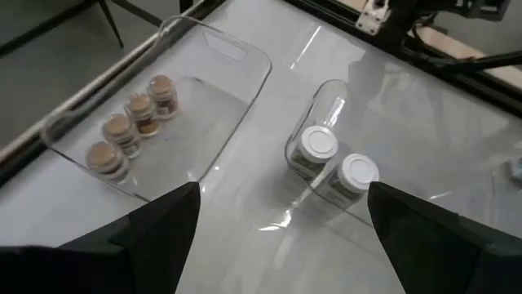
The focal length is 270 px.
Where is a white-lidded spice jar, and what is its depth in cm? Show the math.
Pixel: (318, 145)
Endpoints: (296, 171), (329, 130)
Apparent size = sqrt((329 - 296)**2 + (171 - 130)**2) = 53 px
Physical size ~ 6.6 cm
Distance from the camera = focal length * physical size / apparent size = 270 * 6.6 / 53 = 33.6 cm
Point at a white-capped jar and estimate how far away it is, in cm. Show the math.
Pixel: (343, 187)
Endpoints: (330, 200), (370, 160)
Apparent size = sqrt((370 - 330)**2 + (200 - 160)**2) = 57 px
Physical size ~ 6.8 cm
Distance from the camera = focal length * physical size / apparent size = 270 * 6.8 / 57 = 32.2 cm
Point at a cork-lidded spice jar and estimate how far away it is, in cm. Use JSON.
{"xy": [161, 90], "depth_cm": 37.0}
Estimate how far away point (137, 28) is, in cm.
174.7
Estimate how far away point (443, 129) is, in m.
0.513
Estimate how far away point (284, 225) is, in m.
0.370
